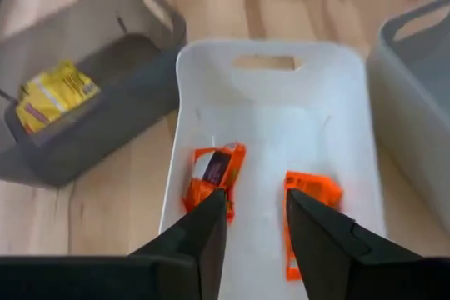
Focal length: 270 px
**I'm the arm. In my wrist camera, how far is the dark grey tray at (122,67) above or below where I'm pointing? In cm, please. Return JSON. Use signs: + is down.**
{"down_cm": -4.2}

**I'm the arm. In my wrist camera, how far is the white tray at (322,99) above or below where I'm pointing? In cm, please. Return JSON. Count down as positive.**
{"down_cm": -1.6}

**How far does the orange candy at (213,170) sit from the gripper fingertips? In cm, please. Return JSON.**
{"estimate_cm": 11.3}

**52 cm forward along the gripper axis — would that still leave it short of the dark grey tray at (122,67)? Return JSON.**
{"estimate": false}

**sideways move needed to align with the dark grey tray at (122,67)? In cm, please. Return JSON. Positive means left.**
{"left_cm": 13.3}

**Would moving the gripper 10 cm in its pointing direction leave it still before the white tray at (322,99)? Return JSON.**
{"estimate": true}

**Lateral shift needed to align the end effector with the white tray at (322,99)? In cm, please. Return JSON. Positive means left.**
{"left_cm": -7.3}

